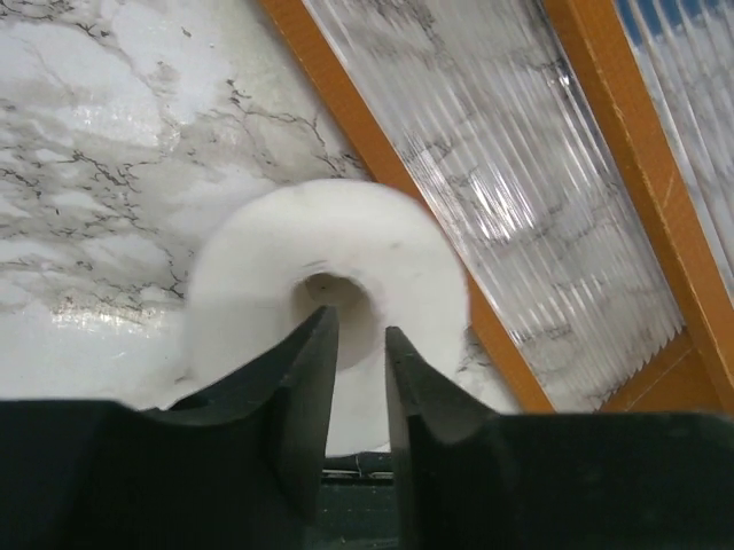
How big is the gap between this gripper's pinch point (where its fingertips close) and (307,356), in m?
0.034

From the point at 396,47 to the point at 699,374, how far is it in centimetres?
34.8

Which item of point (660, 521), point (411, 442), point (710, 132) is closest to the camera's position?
point (660, 521)

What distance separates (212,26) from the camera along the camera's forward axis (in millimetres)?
251

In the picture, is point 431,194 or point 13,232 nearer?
point 13,232

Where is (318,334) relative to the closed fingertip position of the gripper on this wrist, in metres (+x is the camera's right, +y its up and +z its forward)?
(-0.009, 0.003, -0.017)

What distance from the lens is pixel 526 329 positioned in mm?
350

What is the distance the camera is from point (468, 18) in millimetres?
295

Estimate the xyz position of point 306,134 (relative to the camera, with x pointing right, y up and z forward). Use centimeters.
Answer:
(-3.9, 9.0, 27.6)

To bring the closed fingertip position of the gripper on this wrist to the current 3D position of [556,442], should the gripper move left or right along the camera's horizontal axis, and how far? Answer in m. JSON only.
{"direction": "right", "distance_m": 0.020}

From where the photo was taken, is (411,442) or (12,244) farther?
(12,244)

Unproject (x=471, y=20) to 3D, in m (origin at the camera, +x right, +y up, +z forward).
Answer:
(0.068, 0.173, 0.296)

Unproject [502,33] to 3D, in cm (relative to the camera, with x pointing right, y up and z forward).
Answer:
(9.1, 16.9, 30.5)

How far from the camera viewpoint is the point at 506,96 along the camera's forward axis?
12.33 inches

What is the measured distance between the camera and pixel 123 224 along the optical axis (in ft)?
0.830

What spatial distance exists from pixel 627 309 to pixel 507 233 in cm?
14.1

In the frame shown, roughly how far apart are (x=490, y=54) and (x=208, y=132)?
0.194 meters

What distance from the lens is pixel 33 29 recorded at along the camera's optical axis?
0.226 metres

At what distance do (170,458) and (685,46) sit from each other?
461 millimetres

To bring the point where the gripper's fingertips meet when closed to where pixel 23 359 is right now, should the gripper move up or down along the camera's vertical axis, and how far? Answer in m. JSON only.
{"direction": "down", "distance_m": 0.025}

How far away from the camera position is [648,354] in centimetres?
39.5

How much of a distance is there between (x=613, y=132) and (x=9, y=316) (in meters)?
0.304

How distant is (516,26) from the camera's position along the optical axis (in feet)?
1.007

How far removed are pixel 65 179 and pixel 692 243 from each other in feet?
0.987

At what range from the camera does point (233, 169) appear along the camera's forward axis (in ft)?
0.874

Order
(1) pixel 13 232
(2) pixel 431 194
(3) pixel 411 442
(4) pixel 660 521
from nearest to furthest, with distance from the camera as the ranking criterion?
1. (4) pixel 660 521
2. (3) pixel 411 442
3. (1) pixel 13 232
4. (2) pixel 431 194

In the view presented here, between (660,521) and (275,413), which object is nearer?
(660,521)
